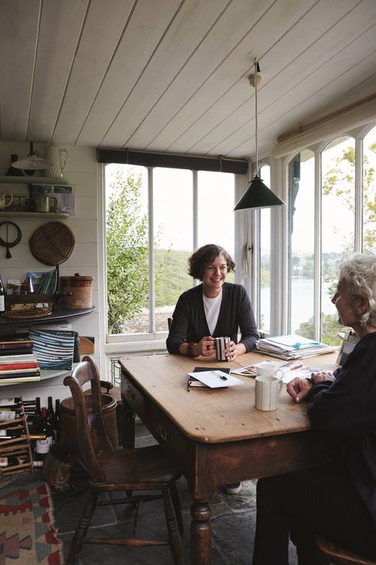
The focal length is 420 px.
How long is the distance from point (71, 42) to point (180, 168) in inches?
74.1

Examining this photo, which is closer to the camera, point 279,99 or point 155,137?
point 279,99

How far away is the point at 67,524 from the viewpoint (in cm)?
218

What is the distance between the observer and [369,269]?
4.91 ft

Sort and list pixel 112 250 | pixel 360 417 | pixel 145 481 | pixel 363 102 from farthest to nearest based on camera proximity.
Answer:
pixel 112 250, pixel 363 102, pixel 145 481, pixel 360 417

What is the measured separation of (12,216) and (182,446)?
8.28 ft

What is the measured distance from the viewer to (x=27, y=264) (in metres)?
3.41

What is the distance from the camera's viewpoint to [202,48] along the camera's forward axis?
7.18 ft

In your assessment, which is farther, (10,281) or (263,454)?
(10,281)

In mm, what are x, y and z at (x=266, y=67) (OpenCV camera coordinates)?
(442, -1212, 2402)

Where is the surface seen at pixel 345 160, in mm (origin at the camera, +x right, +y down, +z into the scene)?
(1057, -820, 2850)

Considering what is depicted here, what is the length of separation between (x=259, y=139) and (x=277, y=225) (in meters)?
0.73

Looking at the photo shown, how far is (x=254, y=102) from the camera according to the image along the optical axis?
9.29 feet

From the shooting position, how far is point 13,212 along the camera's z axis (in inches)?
127

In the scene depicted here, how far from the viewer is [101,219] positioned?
12.1ft

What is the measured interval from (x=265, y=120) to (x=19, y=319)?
7.36ft

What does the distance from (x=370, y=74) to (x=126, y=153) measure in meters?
1.99

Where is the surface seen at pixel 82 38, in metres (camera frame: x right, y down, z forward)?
(-0.51, -1.17, 2.05)

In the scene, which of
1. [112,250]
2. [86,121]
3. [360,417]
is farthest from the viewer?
[112,250]

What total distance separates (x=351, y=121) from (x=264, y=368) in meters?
1.77

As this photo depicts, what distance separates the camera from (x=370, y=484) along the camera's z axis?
1.30 meters

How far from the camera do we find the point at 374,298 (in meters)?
1.46

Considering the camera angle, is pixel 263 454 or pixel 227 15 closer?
pixel 263 454
